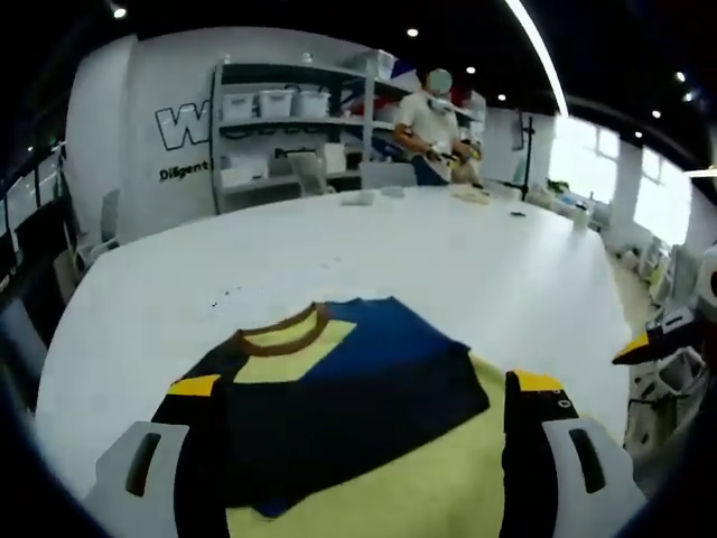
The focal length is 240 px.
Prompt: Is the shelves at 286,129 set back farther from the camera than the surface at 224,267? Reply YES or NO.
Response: YES.

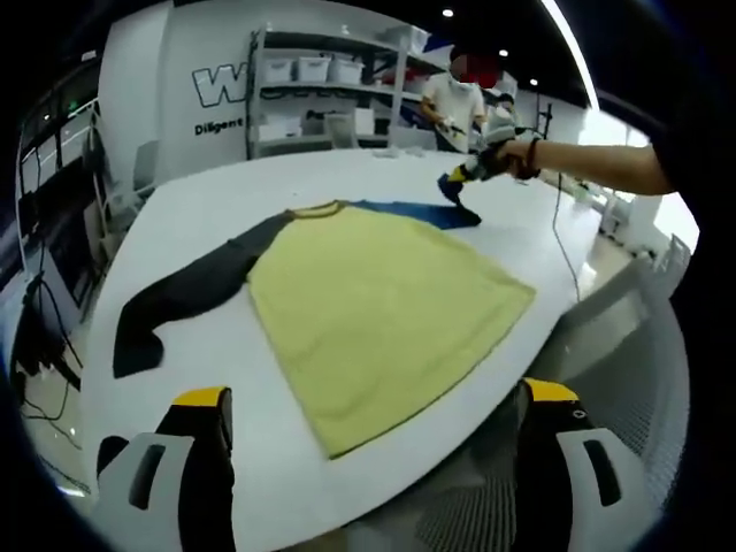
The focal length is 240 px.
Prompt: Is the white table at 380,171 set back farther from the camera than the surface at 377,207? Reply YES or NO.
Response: YES.

